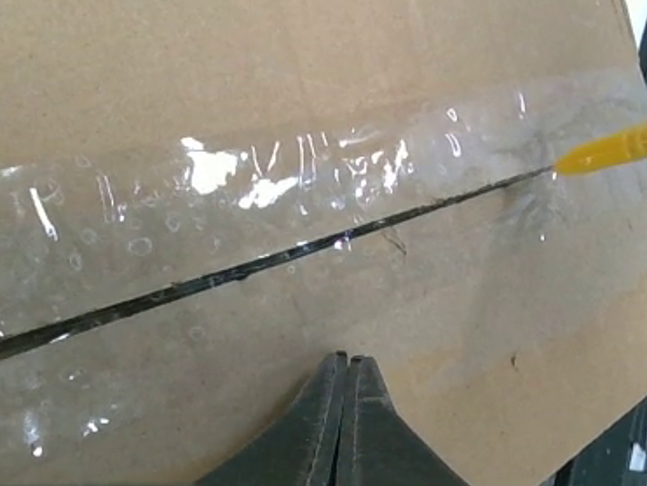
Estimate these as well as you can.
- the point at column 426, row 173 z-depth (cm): 17.0
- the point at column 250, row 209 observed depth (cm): 14.0
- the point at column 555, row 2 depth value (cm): 21.3
